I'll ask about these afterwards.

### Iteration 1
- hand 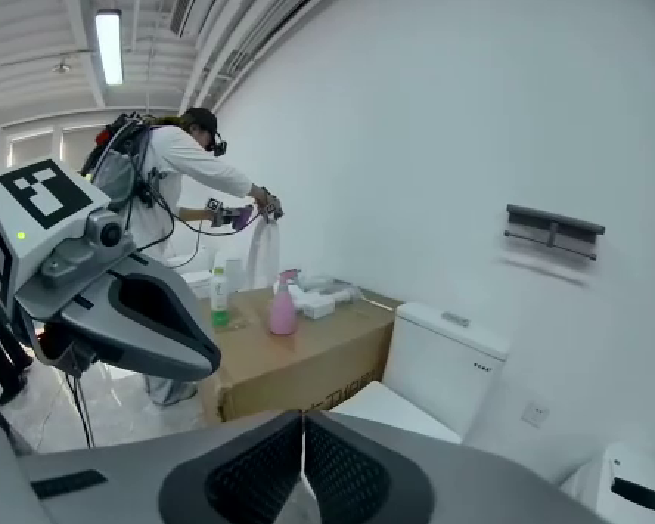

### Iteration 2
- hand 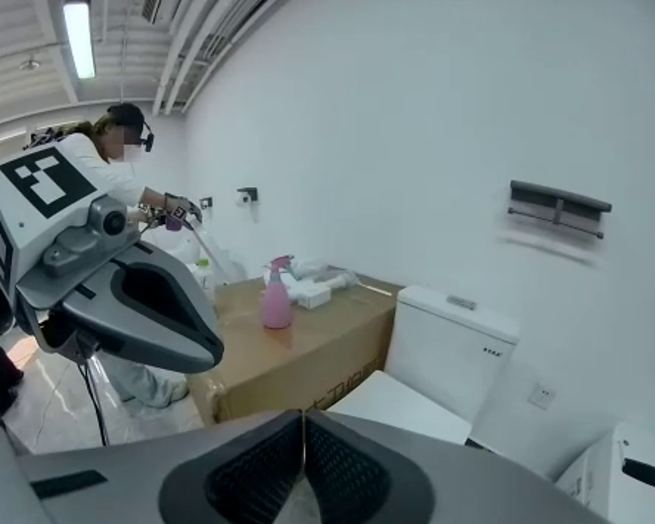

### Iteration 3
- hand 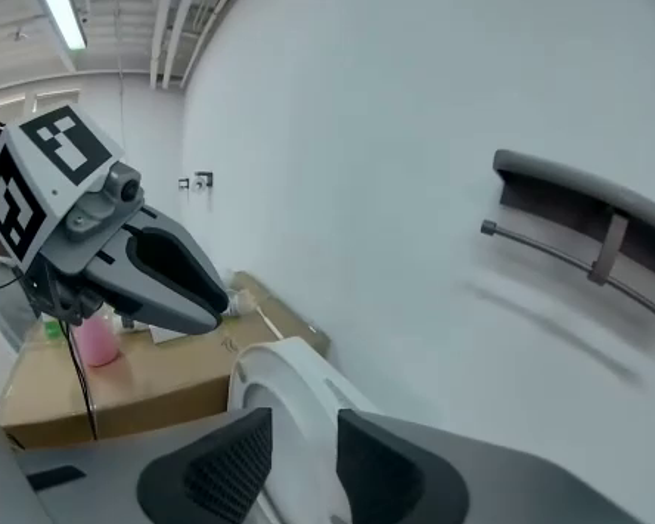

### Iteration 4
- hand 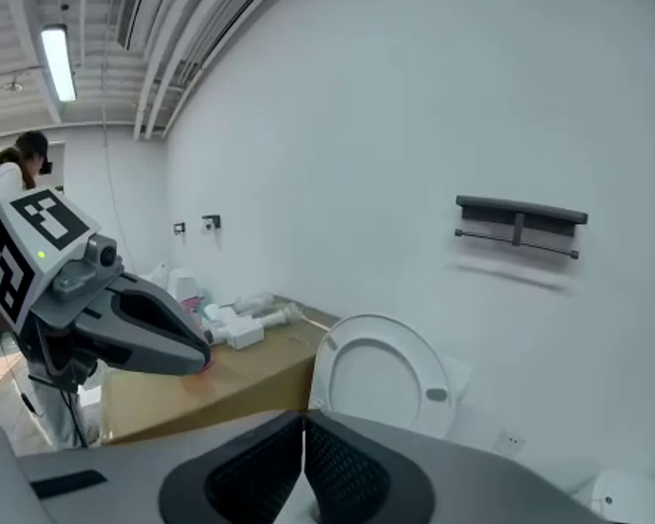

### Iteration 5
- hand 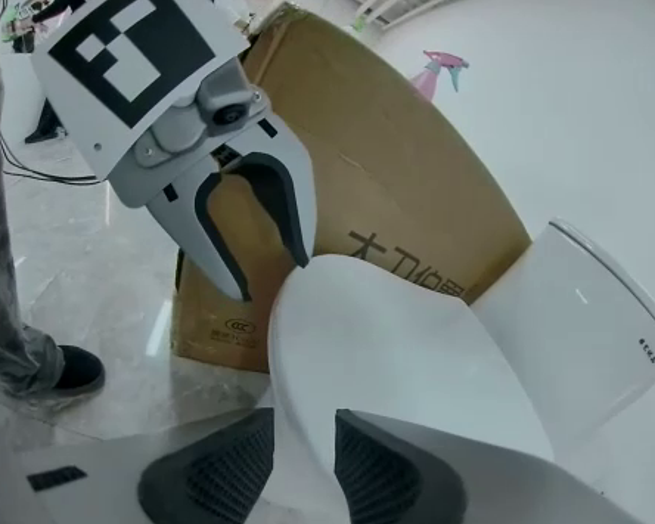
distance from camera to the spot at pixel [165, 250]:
28.8 inches
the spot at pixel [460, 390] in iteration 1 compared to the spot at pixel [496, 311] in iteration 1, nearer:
The spot at pixel [460, 390] in iteration 1
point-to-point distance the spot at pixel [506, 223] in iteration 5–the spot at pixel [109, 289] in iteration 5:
41.3 inches
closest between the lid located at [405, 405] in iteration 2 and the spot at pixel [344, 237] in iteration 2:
The lid located at [405, 405] in iteration 2
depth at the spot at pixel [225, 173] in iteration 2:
83.5 inches
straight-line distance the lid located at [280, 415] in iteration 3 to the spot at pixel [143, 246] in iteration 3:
10.7 inches
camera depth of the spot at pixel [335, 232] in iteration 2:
47.0 inches
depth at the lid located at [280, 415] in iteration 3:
10.2 inches
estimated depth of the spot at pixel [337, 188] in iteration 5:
12.6 inches
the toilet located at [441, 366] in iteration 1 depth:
23.4 inches
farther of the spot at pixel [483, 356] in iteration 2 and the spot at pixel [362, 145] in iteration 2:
The spot at pixel [362, 145] in iteration 2
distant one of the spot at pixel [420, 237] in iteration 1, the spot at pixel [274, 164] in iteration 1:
The spot at pixel [274, 164] in iteration 1
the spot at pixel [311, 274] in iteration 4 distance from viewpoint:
38.6 inches
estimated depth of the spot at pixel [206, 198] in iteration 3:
62.5 inches
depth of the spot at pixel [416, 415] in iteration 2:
21.4 inches
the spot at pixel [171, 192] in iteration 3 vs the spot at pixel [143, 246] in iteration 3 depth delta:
113.2 inches
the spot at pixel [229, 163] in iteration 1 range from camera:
101.6 inches
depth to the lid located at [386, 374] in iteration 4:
17.9 inches
